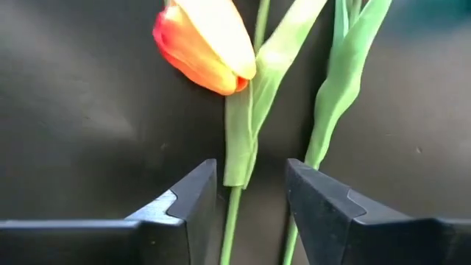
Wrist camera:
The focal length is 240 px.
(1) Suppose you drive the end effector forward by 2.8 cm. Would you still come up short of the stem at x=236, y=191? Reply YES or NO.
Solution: NO
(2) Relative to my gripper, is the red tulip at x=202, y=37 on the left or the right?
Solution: Left
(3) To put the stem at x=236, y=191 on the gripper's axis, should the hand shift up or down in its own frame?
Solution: Down
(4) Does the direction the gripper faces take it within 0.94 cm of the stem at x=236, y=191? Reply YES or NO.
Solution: NO
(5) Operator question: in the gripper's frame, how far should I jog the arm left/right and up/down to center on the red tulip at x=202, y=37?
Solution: Left 23 mm, up 57 mm
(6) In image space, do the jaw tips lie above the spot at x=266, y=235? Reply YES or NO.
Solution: YES
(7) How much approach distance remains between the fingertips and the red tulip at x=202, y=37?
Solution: 6 mm
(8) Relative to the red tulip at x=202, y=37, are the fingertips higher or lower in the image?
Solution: Lower
